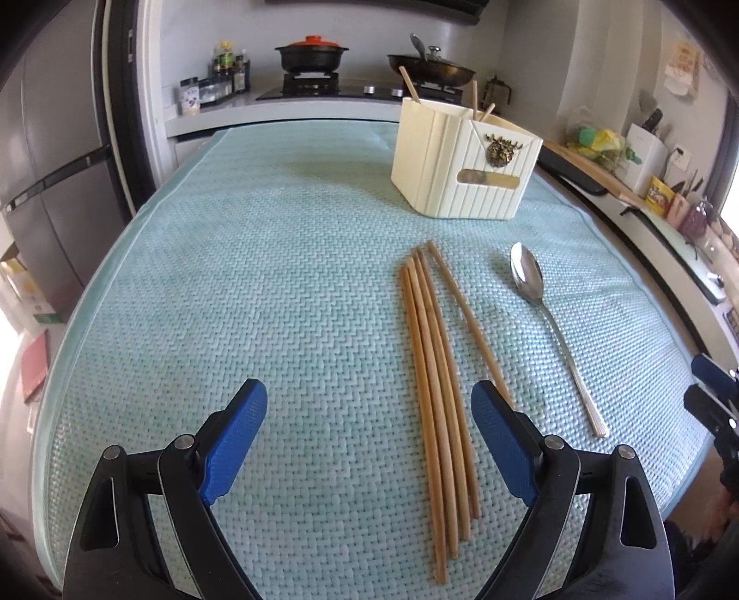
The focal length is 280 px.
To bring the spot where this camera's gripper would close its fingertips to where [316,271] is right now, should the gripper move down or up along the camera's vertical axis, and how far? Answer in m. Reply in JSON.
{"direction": "up", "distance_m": 0.064}

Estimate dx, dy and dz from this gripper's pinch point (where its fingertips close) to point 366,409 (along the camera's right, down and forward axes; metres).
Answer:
(0.000, 0.026, 0.031)

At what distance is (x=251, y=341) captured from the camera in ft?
0.606

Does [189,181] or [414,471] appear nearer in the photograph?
[414,471]

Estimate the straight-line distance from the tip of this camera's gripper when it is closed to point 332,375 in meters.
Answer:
0.050

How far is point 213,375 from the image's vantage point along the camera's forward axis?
16.3 centimetres

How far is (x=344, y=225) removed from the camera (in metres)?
0.291

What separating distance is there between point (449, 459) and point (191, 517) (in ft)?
0.447

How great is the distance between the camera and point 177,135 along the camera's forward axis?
1.782ft

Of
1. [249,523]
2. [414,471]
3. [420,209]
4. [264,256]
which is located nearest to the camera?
[249,523]

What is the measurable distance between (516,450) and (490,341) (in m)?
0.141

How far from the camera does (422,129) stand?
10.50 inches

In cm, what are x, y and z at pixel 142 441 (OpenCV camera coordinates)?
(-14.0, 8.4, 12.1)

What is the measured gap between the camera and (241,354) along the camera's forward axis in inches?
6.97

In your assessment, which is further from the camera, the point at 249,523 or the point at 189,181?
the point at 189,181

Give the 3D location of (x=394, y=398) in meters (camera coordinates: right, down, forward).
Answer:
(0.016, 0.057, 0.168)

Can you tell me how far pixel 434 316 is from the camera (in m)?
0.212

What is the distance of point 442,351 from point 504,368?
0.162ft

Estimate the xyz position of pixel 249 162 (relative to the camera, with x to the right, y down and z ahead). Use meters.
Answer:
(-0.195, -0.236, 0.400)

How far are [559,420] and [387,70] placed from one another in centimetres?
135.9

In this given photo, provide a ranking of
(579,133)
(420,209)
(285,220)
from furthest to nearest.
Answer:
(579,133), (420,209), (285,220)

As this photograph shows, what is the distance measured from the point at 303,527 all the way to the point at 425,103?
449 millimetres

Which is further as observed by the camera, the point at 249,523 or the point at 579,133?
the point at 579,133

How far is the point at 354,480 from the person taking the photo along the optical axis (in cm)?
13.1

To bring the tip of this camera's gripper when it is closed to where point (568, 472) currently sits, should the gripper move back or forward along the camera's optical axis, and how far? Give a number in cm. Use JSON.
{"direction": "back", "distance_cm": 7.8}

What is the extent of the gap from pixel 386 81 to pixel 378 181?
3.344 ft

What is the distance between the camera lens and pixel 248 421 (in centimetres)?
9.3
